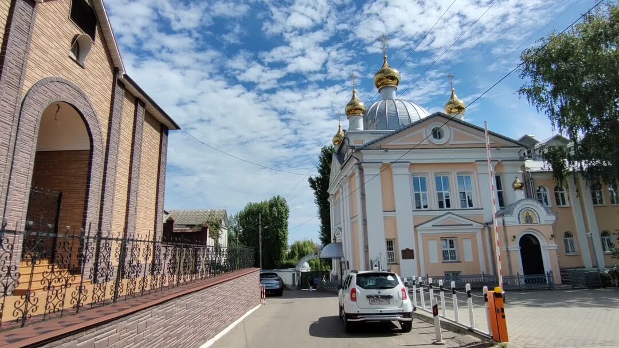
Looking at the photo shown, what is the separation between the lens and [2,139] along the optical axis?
681cm

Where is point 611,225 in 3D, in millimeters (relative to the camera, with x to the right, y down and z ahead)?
(20646, 3542, 25703)

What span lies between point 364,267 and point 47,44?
731 inches

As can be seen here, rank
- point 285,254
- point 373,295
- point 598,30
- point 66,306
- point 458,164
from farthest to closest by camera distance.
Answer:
point 285,254 → point 458,164 → point 598,30 → point 373,295 → point 66,306

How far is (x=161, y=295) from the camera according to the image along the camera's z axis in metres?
6.45

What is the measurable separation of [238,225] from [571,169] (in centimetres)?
4061

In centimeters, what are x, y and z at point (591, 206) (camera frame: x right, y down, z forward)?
(1922, 220, 2562)

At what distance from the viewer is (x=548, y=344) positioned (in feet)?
24.3

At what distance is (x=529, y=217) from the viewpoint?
2077 cm

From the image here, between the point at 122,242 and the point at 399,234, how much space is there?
18.7 metres

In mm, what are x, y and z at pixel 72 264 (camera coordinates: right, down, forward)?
(-5746, 2188, 9125)

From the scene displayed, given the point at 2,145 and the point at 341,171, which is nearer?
the point at 2,145

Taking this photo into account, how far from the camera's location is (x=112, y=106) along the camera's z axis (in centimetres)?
1100

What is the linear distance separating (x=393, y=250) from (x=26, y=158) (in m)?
19.0

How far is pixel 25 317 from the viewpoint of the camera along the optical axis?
153 inches

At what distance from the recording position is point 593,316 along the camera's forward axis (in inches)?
422

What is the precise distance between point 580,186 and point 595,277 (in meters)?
7.61

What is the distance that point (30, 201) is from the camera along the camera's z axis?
8.83 m

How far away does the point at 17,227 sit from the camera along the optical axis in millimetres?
7086

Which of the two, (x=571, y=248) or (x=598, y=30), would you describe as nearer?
(x=598, y=30)

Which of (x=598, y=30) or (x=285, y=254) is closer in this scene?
(x=598, y=30)

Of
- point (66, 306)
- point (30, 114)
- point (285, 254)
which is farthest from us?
point (285, 254)

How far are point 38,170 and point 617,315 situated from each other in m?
16.7
